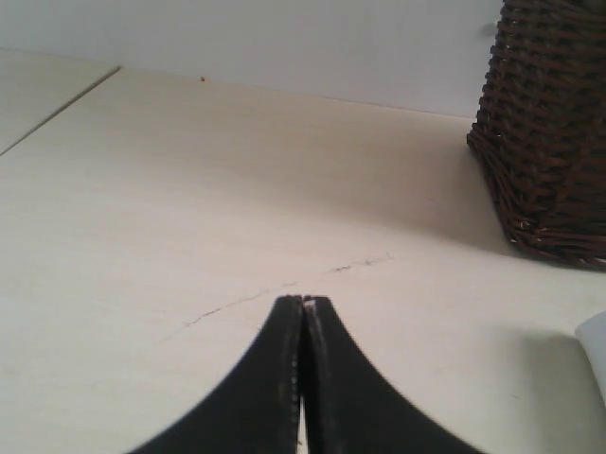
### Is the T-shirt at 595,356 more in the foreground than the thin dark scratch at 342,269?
yep

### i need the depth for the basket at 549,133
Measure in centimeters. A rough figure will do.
Looks like 37 centimeters.

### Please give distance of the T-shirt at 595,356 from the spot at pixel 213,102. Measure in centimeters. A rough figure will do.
Close to 51 centimeters.

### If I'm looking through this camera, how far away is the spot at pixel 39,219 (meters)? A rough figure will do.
0.40 meters or so.

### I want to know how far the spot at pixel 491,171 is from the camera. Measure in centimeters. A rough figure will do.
Roughly 50 centimeters from the viewpoint.

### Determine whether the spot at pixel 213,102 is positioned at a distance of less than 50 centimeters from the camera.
nope

